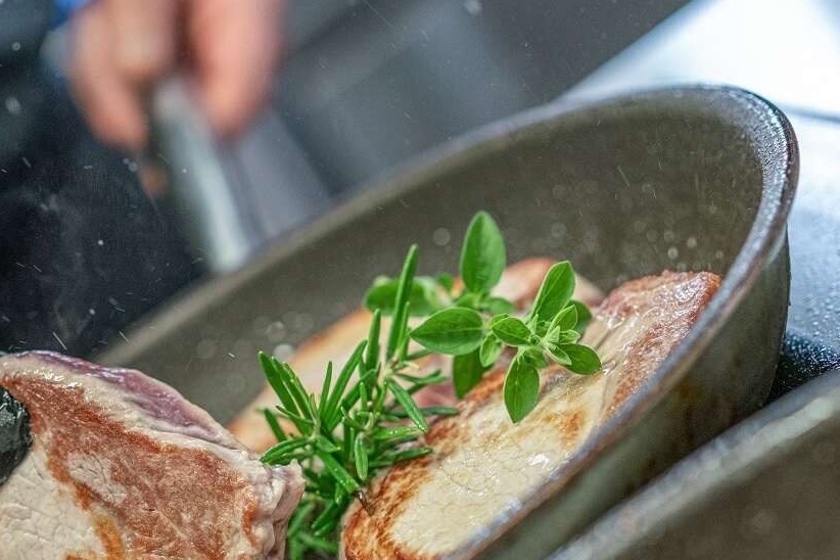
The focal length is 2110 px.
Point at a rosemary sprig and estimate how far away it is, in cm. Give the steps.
Pixel: (392, 376)
Endpoints: (289, 523), (568, 265)
Apparent size = √((568 − 289)² + (523 − 265)²) = 380 px
True size ≈ 8.7 cm
Distance from the camera = focal length × true size / apparent size = 2110 × 8.7 / 380 = 48.3 cm
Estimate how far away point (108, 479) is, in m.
0.468
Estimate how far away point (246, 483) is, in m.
0.451
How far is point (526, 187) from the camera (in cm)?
55.6
